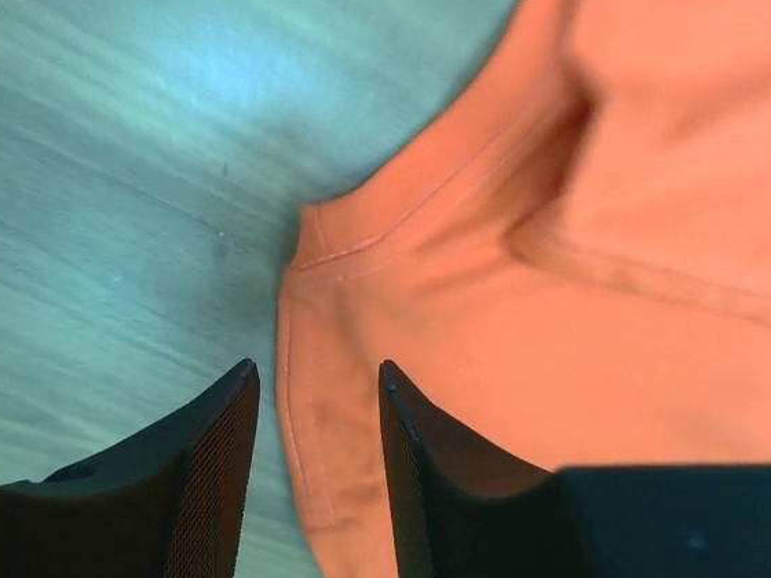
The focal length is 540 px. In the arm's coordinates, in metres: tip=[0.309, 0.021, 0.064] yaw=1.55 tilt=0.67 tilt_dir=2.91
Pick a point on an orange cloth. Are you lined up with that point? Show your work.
Orange cloth: pixel (559, 258)
Where the gripper would land, going straight down: (300, 333)
Offset right in the image ≈ 0.089 m
Offset up in the image ≈ 0.026 m
Image right, in the arm's axes = (cos(yaw), sin(yaw)) = (cos(1.55), sin(1.55)) = (0.021, 1.000)
Image up, in the arm's axes = (-sin(yaw), cos(yaw)) = (-1.000, 0.021)
Move = offset right × image right + offset up × image up = 0.089 × (0.021, 1.000) + 0.026 × (-1.000, 0.021) = (-0.024, 0.090) m
New position = tip + move = (0.309, 0.021) + (-0.024, 0.090) = (0.285, 0.111) m
Length of the move = √((-0.024)² + 0.090²) = 0.093 m
Lined up (within 0.02 m)? 0.093 ≥ 0.02, so no
